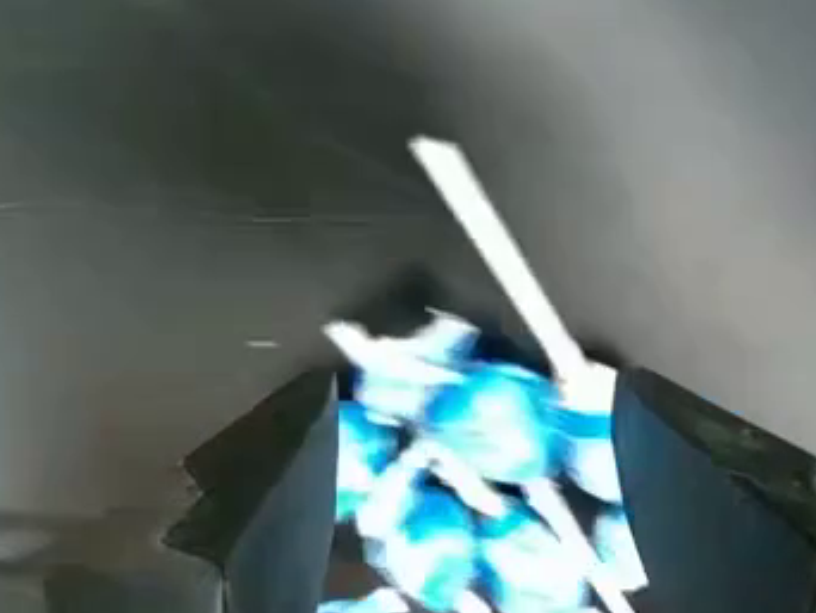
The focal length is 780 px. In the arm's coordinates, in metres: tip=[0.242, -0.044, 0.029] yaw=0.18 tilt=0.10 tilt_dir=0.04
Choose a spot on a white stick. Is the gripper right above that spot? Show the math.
White stick: at (495, 256)
Going straight down, the gripper lands at: (442, 317)
Error right in the picture ≈ 0.008 m
Error up in the picture ≈ 0.012 m
Picture right, in the arm's axes = (cos(yaw), sin(yaw)) = (cos(0.18), sin(0.18)) = (0.984, 0.179)
Picture up, in the arm's axes = (-sin(yaw), cos(yaw)) = (-0.179, 0.984)
Move = error right × picture right + error up × picture up = 0.008 × (0.984, 0.179) + 0.012 × (-0.179, 0.984) = (0.006, 0.013) m
New position = tip + move = (0.242, -0.044) + (0.006, 0.013) = (0.248, -0.031) m
Distance to move = √(0.006² + 0.013²) = 0.014 m
Lined up (within 0.02 m)? 0.014 < 0.02, so yes
